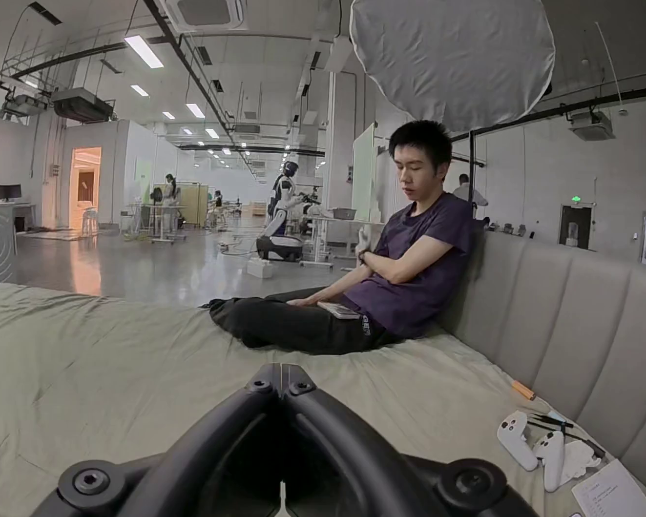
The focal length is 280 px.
farther one between point x=166, y=375 and point x=200, y=296 ... point x=200, y=296
farther one between point x=460, y=359 and point x=440, y=336 ... point x=440, y=336
farther one between point x=158, y=147 and point x=486, y=431 ... point x=158, y=147
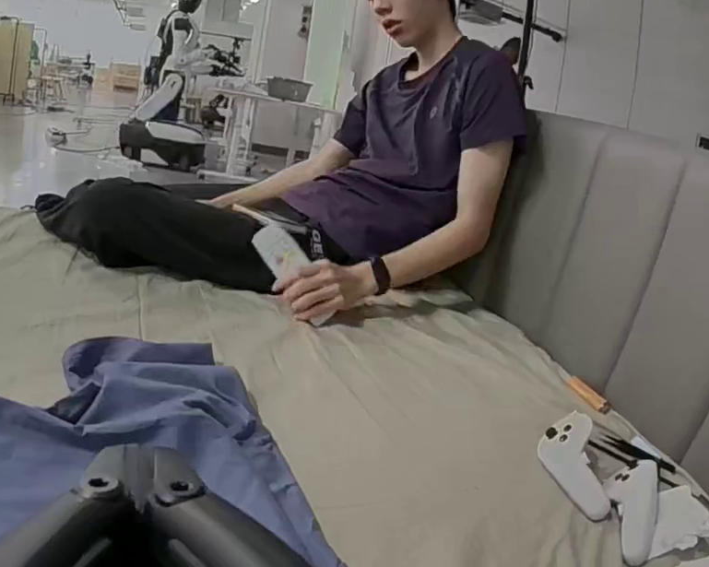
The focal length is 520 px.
farther one between point x=106, y=53 and point x=259, y=507 ... point x=106, y=53
farther one between point x=91, y=51 and point x=446, y=133 ... point x=91, y=51
farther one between point x=154, y=124 and point x=53, y=289 ... point x=154, y=124
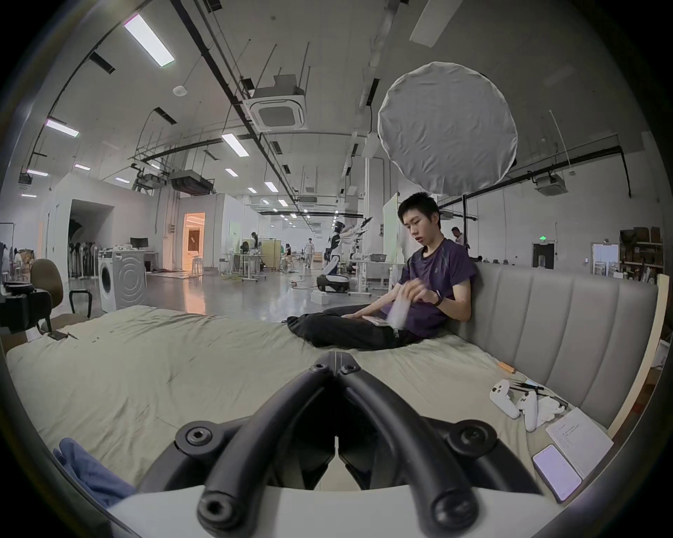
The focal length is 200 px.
farther one between point x=310, y=349 and point x=180, y=145 ... point x=180, y=145
farther one between point x=329, y=305 and point x=345, y=344 ... point x=329, y=305
farther one between point x=263, y=218 and point x=209, y=409 ... point x=263, y=218
